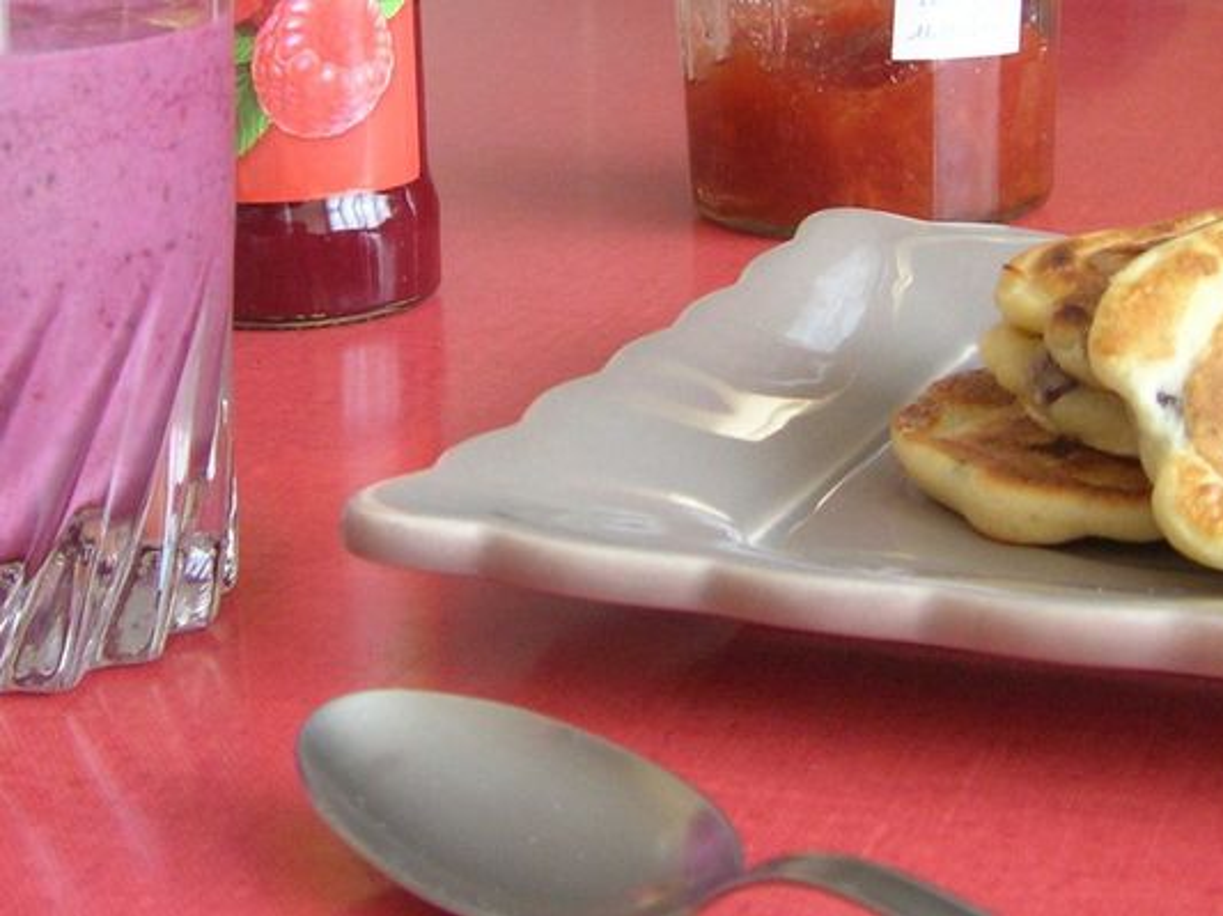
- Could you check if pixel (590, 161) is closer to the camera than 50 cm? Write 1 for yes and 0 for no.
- 0
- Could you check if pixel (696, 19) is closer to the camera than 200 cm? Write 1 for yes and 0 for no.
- 1
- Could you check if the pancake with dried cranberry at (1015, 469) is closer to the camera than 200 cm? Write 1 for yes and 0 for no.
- 1
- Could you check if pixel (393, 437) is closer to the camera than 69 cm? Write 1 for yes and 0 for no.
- 0
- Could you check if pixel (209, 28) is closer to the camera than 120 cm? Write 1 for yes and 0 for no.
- 1
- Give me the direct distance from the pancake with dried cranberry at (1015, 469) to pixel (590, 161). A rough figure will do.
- Somewhere around 16 in.
